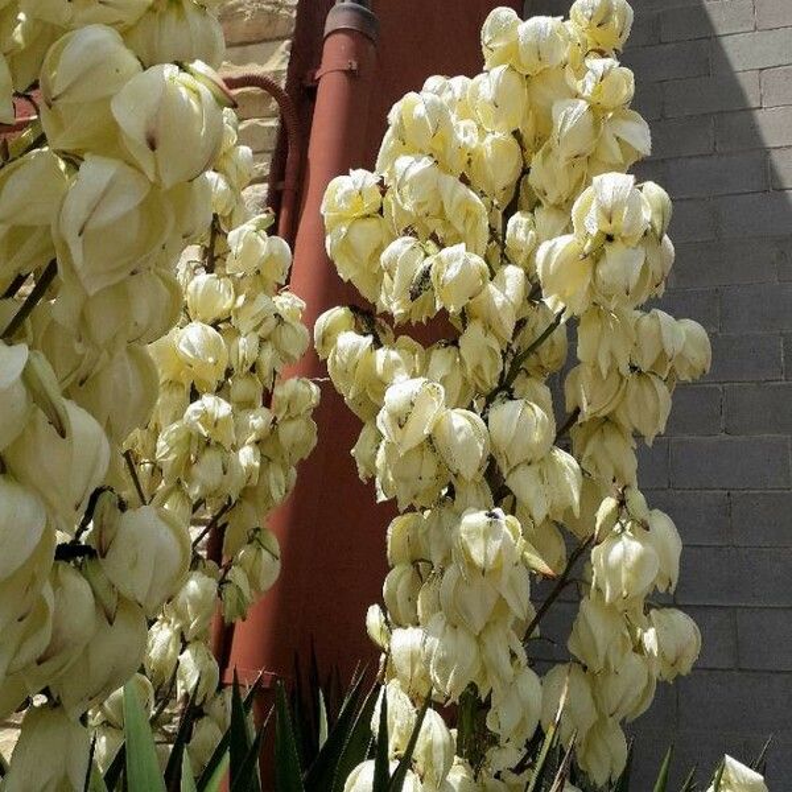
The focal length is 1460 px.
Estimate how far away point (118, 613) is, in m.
2.105
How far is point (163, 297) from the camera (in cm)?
209.1
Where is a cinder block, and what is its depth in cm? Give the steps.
Location: (727, 263)
Edge pixels: (671, 271), (787, 255)
Apparent size = √((787 − 671)² + (271 − 255)²) = 117 px
Physical size ≈ 36.7 cm
Depth = focal length × physical size ÷ apparent size = 1460 × 36.7 ÷ 117 = 458.0 cm
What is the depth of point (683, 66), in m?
4.883
